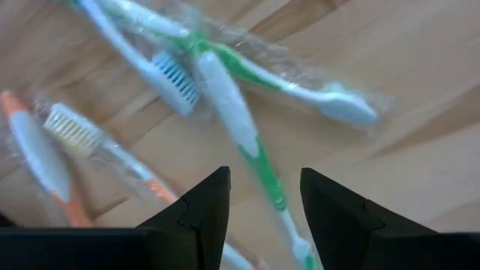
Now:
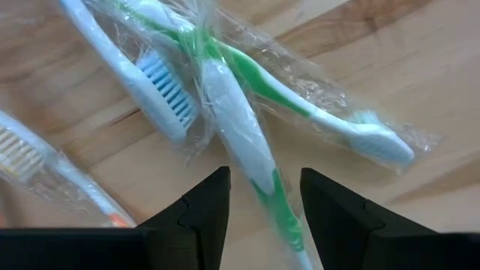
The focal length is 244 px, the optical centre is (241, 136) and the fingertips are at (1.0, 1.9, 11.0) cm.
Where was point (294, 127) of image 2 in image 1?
[273, 101]
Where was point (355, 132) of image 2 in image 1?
[321, 100]
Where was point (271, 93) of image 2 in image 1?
[250, 76]
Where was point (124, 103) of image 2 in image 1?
[148, 92]
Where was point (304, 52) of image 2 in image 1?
[276, 36]
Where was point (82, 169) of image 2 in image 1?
[125, 146]
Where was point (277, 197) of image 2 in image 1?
[261, 159]
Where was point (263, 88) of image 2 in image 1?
[243, 72]
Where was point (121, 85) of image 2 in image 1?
[142, 78]
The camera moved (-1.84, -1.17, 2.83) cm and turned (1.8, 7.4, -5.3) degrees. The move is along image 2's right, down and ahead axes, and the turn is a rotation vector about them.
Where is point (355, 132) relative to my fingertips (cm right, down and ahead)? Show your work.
In image 1: (321, 100)
Lens distortion: small
Corrected for the turn = (321, 100) rotated by (-1.8, -7.4, 5.3) degrees = (290, 115)
Shift in x = 290 - 355 = -65 px
Pixels from centre = 290 - 241 = 49 px
Depth = (focal length * move right - pixels from centre * move ahead) / shift = (244 * (-1.84) - 49 * 2.83) / (-65) = (-448.96 - 138.67) / (-65) = -587.63 / (-65) = 9.0 cm
Right of the camera = (x - centre x) * depth / focal length = (355 - 241) * 9.0 / 244 = 4.2 cm
Down from the camera = (y - centre y) * depth / focal length = (132 - 136) * 9.0 / 244 = -0.1 cm
Offset = (right, down, depth) - fingertips = (4.2, -0.1, 9.0) - (1.0, 1.9, 11.0) = (3.2, -2.0, -2.0) cm
Between the fingers? no
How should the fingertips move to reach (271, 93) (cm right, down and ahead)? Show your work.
In image 1: (250, 76)
Lens distortion: small
Corrected for the turn = (250, 76) rotated by (-1.8, -7.4, 5.3) degrees = (224, 84)
Shift in x = 224 - 271 = -47 px
Pixels from centre = 224 - 241 = -17 px
Depth = (focal length * move right - pixels from centre * move ahead) / shift = (244 * (-1.84) - (-17) * 2.83) / (-47) = (-448.96 - (-48.11)) / (-47) = -400.85 / (-47) = 8.5 cm
Right of the camera = (x - centre x) * depth / focal length = (271 - 241) * 8.5 / 244 = 1.0 cm
Down from the camera = (y - centre y) * depth / focal length = (93 - 136) * 8.5 / 244 = -1.5 cm
Offset = (right, down, depth) - fingertips = (1.0, -1.5, 8.5) - (1.0, 1.9, 11.0) = (0.0, -3.4, -2.5) cm
Between the fingers? no
